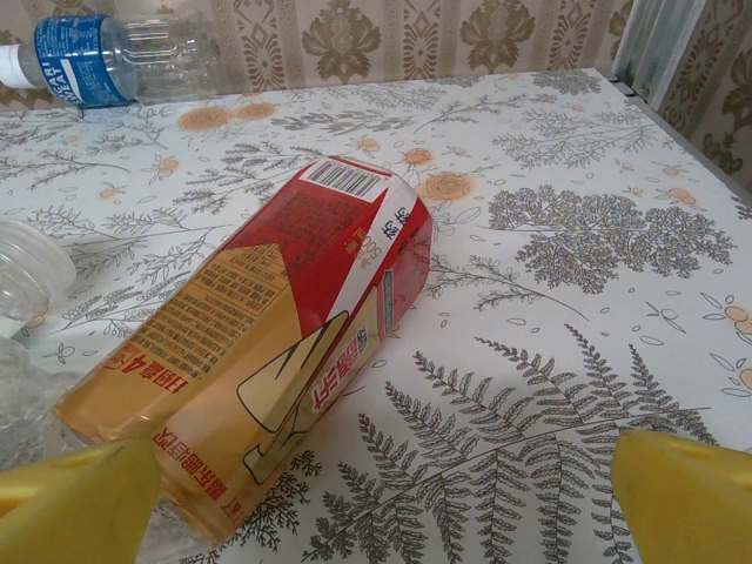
Input: Is the claim 'the red-and-gold labelled bottle at pixel (282, 317) is nearer the camera than the blue-labelled bottle at pixel (88, 59)' true?
A. no B. yes
Output: B.
Input: Camera's view: is rightward or leftward the way to push the blue-labelled bottle at pixel (88, 59) so it ends up touching the red-and-gold labelled bottle at pixel (282, 317)?
A. rightward B. leftward
Output: A.
Input: If a photographer sorted just the blue-labelled bottle at pixel (88, 59) and the red-and-gold labelled bottle at pixel (282, 317) into near and far layers, would the red-and-gold labelled bottle at pixel (282, 317) go in the background or the foreground?
A. the foreground B. the background
Output: A.
Input: If the arm reached for the image centre instead of the blue-labelled bottle at pixel (88, 59), which way would it be off from the blue-labelled bottle at pixel (88, 59), right or left?
A. right B. left
Output: A.
